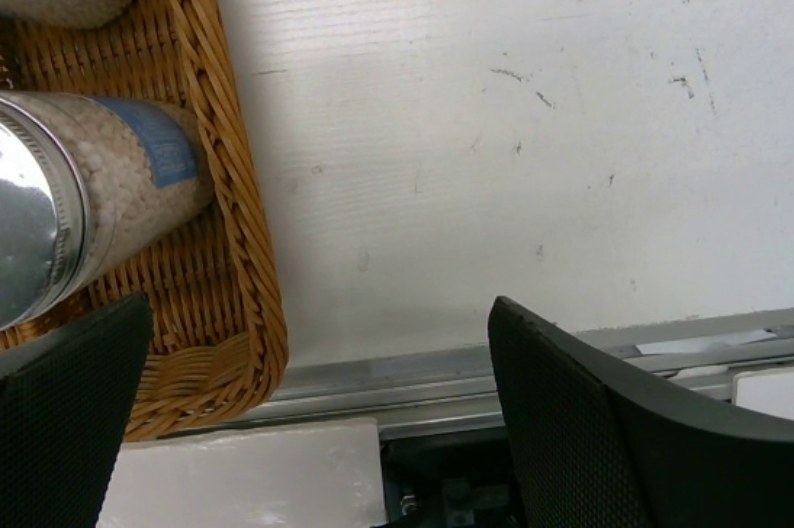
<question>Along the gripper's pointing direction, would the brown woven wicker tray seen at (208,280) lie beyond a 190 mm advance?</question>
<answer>no</answer>
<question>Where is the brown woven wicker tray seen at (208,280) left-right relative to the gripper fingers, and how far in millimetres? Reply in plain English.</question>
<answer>63 mm to the left, more or less.</answer>
